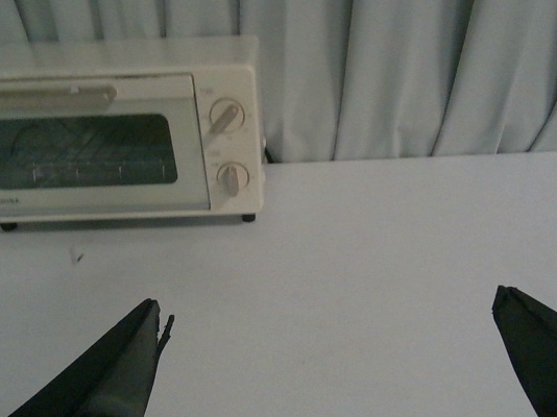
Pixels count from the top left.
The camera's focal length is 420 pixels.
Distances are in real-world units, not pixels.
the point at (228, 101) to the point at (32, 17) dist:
321 mm
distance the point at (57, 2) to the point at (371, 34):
406 mm
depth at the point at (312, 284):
472 mm
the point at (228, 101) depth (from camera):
441 mm
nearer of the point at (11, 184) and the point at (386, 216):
the point at (11, 184)
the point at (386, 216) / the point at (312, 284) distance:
177 mm
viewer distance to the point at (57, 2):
517 mm
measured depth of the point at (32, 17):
542 mm
